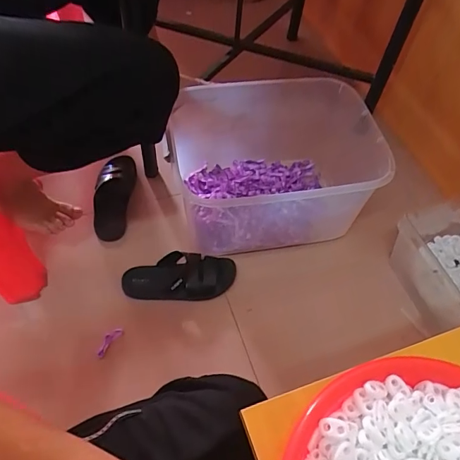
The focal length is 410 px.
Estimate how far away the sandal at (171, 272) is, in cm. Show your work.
Endpoints: (122, 275), (235, 278)
Real span ≈ 25.7 cm
Span in pixels = √((235 - 122)² + (278 - 275)²) = 113 px
Depth = focal length × real span / span in pixels = 410 × 25.7 / 113 = 93.2 cm
